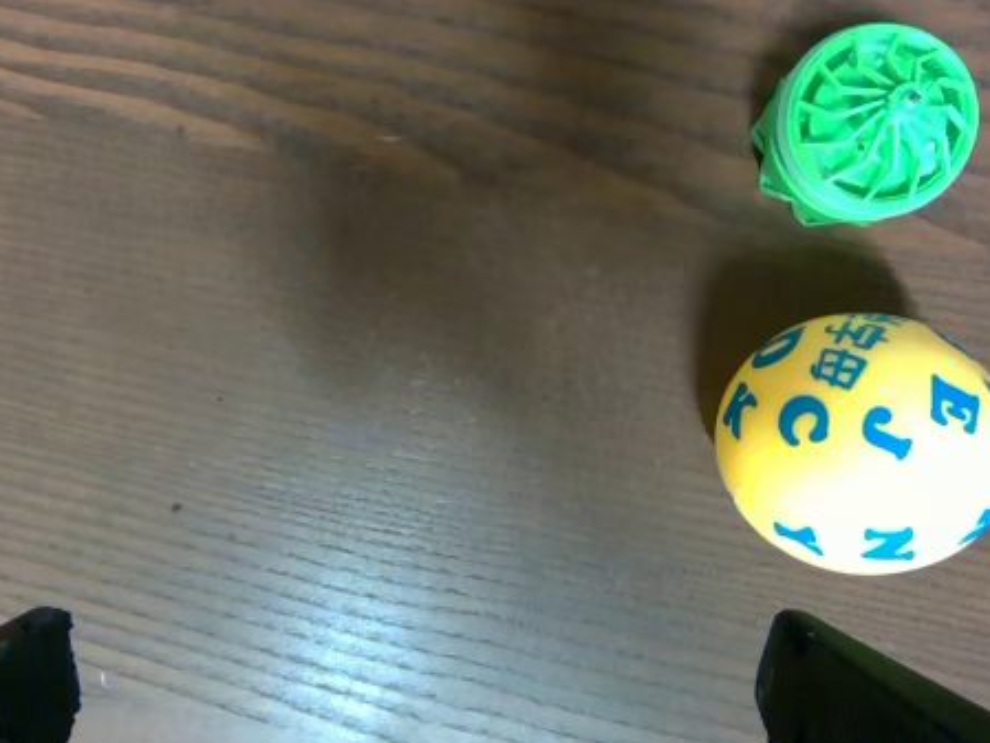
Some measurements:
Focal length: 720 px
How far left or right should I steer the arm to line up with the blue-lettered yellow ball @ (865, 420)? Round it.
right: 0.10 metres
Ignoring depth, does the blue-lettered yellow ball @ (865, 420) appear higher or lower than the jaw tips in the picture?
higher
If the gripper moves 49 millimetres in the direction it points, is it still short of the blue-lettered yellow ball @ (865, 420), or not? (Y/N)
Y
